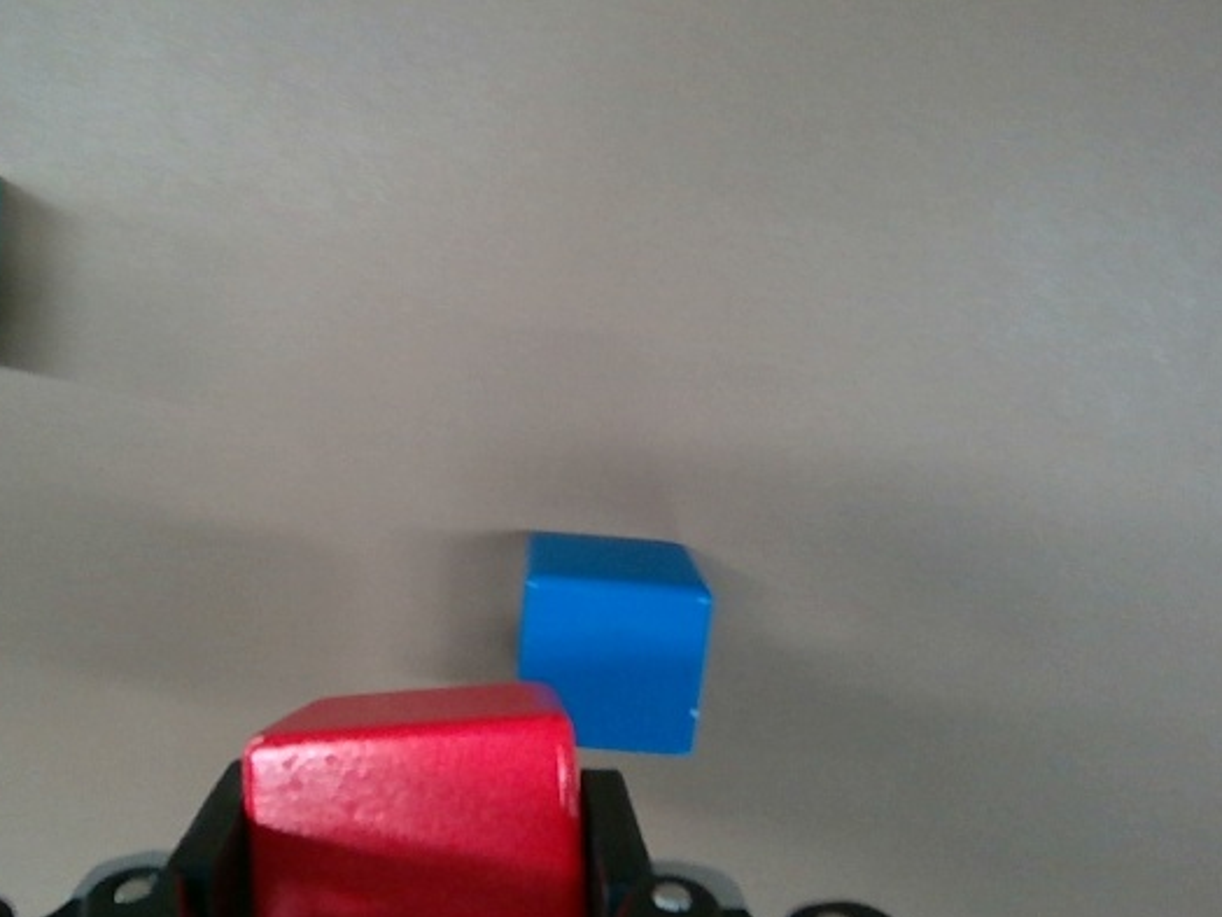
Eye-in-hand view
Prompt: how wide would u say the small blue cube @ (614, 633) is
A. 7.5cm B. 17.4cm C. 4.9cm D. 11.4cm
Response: C

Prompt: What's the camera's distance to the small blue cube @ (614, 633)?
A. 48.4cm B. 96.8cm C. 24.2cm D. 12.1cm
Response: C

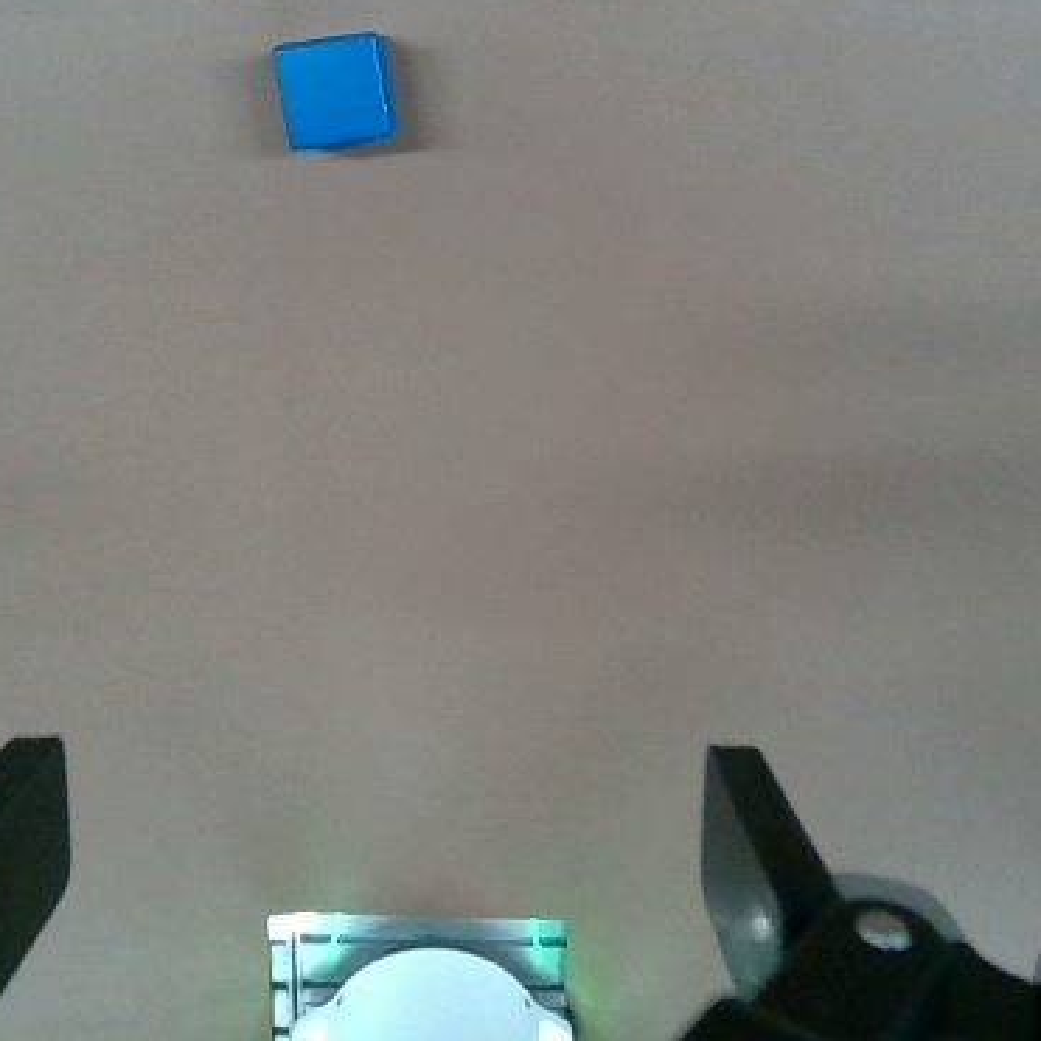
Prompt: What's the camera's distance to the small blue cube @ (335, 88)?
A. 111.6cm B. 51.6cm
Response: B

